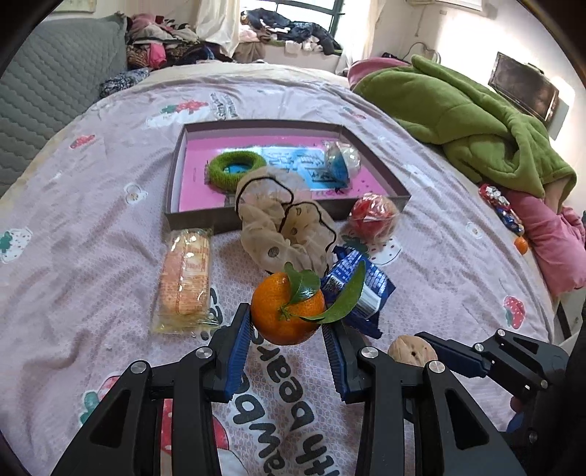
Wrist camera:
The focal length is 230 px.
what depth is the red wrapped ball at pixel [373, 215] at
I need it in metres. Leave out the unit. 0.198
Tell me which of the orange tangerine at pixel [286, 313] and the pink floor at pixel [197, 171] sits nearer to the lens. orange tangerine
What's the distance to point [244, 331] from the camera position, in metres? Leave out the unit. 0.099
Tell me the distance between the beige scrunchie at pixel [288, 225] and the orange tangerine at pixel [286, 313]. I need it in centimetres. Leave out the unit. 11.5
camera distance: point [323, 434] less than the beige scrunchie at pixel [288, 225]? yes
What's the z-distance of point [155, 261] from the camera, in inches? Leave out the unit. 7.1
